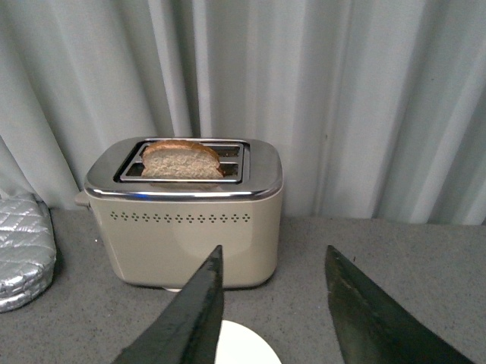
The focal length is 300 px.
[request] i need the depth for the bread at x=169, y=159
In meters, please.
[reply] Looks like 0.365 meters.
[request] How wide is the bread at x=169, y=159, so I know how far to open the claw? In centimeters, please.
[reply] Roughly 4.8 centimeters.
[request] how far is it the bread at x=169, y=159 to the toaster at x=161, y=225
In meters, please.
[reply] Roughly 0.082 meters.
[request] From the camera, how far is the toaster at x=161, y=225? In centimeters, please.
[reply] About 37.3 centimeters.
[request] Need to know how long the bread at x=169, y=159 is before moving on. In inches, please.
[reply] It comes to about 3.7 inches.
